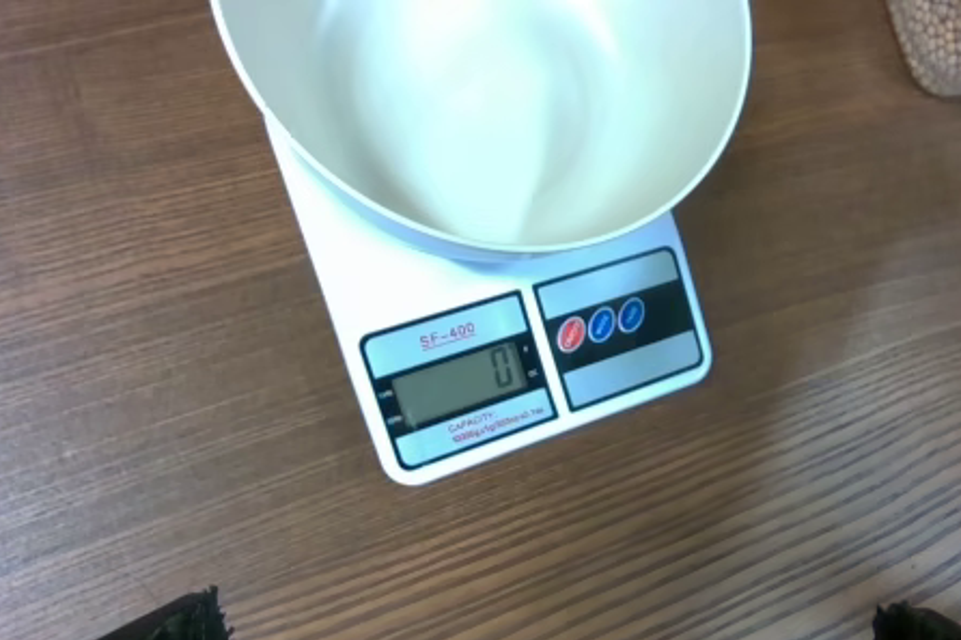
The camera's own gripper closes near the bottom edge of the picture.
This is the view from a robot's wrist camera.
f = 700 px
What advance is still needed to bring the fingertips level with the white scale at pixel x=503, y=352? Round it.
Answer: About 0.19 m along the axis.
how far ahead along the gripper direction is the display
Round it.
Answer: Estimated 0.18 m.
What is the lateral distance, with direction, from the gripper tips to the display? Round it.
Answer: Roughly 0.04 m to the left.
I need to center on the white scale. Shift left or right?
Answer: The answer is left.
